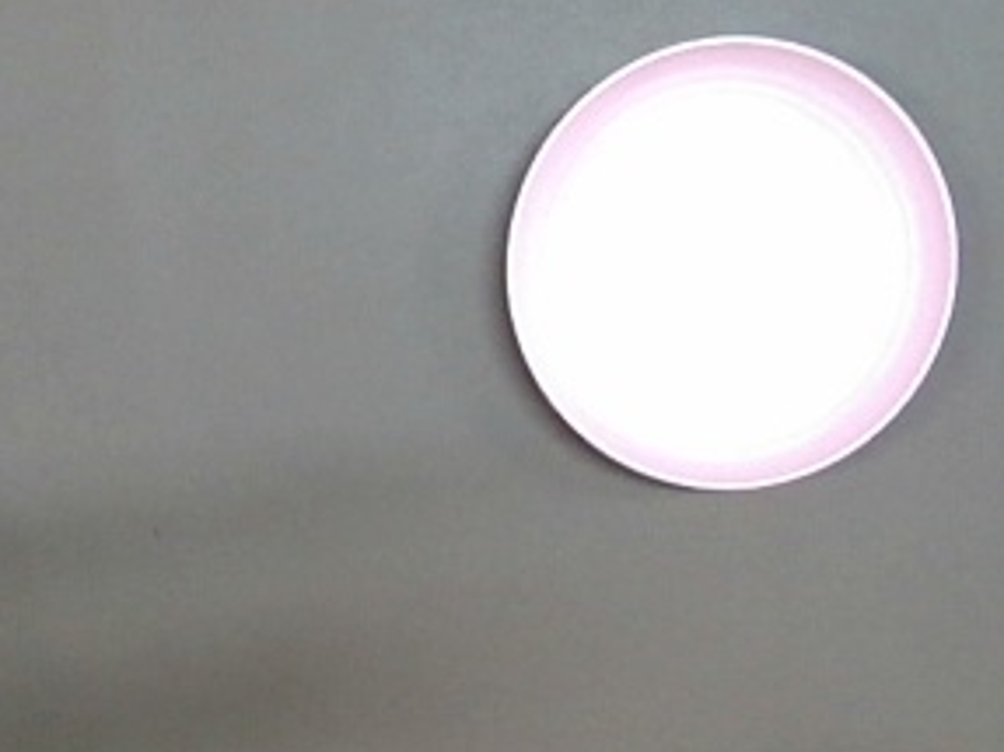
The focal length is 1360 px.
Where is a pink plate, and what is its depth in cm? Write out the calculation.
Position in the image: (732, 225)
Edge pixels: (732, 36), (732, 487)
Apparent span = 487 - 36 = 451 px
True span ≈ 19.6 cm
Depth = focal length · true span / apparent span = 1360 · 19.6 / 451 = 59.1 cm
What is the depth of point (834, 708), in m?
0.635
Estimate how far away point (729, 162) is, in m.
0.594
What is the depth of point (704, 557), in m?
0.627
